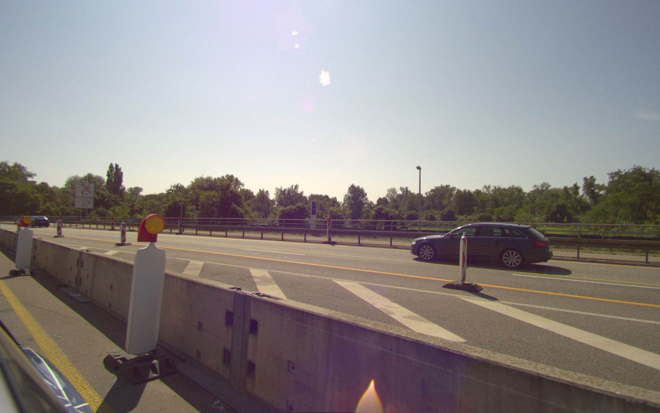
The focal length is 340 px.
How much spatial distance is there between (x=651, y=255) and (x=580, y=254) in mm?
6469

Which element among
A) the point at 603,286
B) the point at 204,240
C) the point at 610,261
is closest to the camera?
the point at 603,286

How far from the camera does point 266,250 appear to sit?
54.8ft

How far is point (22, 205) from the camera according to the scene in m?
77.9

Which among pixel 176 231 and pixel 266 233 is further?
pixel 176 231

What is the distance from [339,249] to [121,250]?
1072cm

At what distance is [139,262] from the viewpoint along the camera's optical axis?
1258 cm

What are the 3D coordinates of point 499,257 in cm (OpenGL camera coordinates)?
(569, -167, -1119)

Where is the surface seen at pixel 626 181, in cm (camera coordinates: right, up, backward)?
(6479, 489, -7369)

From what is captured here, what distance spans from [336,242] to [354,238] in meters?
2.40

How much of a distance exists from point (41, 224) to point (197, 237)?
31827 mm

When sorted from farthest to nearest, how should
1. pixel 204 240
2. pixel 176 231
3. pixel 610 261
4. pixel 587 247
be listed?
1. pixel 176 231
2. pixel 204 240
3. pixel 610 261
4. pixel 587 247

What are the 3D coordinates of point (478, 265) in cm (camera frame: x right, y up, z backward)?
(517, -197, -1154)

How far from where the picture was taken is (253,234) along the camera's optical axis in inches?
1083

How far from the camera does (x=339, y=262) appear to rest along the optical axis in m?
12.5

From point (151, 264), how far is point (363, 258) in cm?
780

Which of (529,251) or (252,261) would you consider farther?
(252,261)

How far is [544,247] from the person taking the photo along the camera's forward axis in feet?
34.1

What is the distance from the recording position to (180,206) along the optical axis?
39.0 meters

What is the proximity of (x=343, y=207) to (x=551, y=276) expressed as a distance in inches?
745

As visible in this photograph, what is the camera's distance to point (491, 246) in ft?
37.2

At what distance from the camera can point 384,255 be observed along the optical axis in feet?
48.1

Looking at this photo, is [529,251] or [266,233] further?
[266,233]
